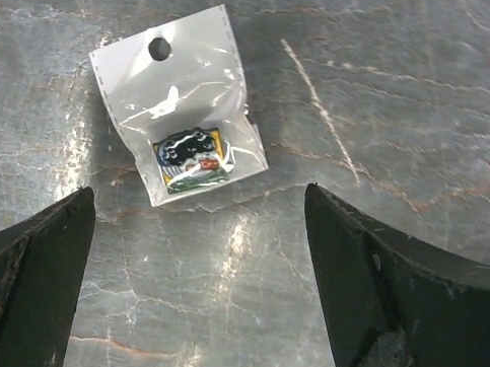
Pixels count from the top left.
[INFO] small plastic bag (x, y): <183, 106>
